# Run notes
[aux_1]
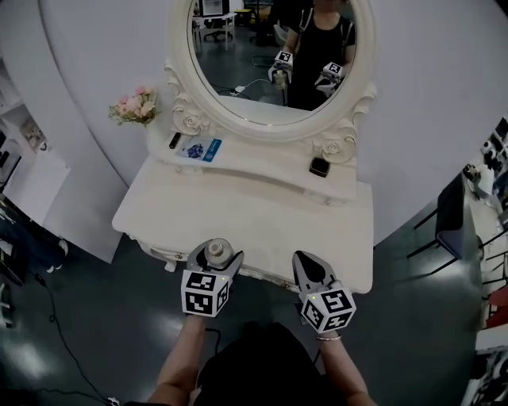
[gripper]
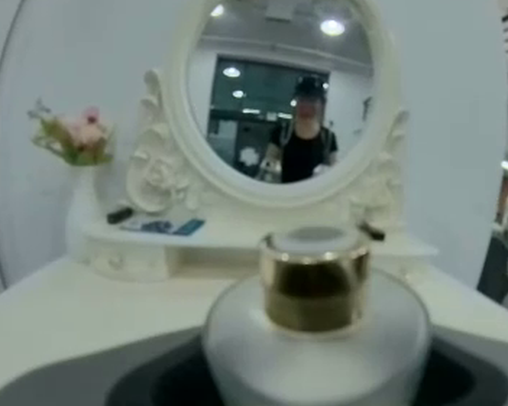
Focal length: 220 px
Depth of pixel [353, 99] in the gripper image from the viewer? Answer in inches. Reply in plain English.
Pixel [353, 99] in the gripper image is at a depth of 18.5 in.

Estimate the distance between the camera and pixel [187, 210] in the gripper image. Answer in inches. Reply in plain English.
The depth of pixel [187, 210] in the gripper image is 19.3 in.

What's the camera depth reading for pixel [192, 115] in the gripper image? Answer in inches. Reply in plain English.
Measured from the camera, pixel [192, 115] in the gripper image is 18.7 in away.

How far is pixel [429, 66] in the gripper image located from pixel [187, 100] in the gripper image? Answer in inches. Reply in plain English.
Going straight from pixel [429, 66] in the gripper image to pixel [187, 100] in the gripper image covers 26.3 in.

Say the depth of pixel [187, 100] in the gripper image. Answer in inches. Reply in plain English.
Measured from the camera, pixel [187, 100] in the gripper image is 18.3 in away.

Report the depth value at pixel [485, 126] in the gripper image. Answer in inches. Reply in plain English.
The z-distance from the camera to pixel [485, 126] in the gripper image is 18.7 in.

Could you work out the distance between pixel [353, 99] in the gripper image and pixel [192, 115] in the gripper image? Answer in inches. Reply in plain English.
Pixel [192, 115] in the gripper image lies at a distance from pixel [353, 99] in the gripper image of about 14.8 in.

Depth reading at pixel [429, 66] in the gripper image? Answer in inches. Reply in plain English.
The picture puts pixel [429, 66] in the gripper image at a depth of 17.7 in.

